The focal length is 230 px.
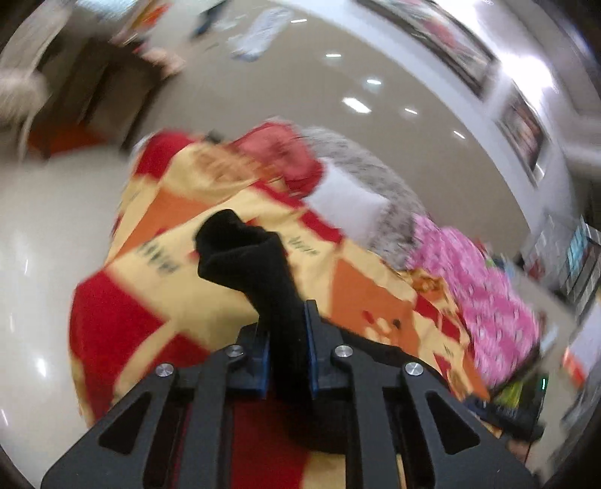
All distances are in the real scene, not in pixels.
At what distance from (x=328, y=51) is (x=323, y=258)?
1540mm

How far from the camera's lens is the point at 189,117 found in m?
1.357

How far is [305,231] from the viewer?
0.450 m

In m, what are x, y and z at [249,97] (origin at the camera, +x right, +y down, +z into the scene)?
(-0.256, -0.985, 1.291)

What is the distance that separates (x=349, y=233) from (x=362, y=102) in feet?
3.050

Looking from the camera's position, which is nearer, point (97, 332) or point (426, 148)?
point (97, 332)

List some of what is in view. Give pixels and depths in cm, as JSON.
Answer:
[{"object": "pants", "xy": [259, 271], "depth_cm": 8.7}]

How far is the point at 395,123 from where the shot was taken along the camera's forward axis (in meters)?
1.249

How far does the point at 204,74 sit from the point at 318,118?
0.904 meters

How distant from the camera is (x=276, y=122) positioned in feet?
3.440

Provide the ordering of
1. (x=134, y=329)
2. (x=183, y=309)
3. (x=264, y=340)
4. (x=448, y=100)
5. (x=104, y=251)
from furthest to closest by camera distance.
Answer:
(x=448, y=100) → (x=104, y=251) → (x=183, y=309) → (x=134, y=329) → (x=264, y=340)

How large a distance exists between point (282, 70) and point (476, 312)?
6.071 feet

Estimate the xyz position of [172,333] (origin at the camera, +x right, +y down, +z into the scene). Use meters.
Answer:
(-0.083, 0.062, 0.143)

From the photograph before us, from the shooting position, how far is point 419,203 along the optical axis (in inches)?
46.96

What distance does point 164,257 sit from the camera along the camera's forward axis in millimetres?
197

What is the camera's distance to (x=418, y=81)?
3.705 feet

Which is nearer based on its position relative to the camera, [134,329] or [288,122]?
[134,329]

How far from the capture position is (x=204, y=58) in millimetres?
1205
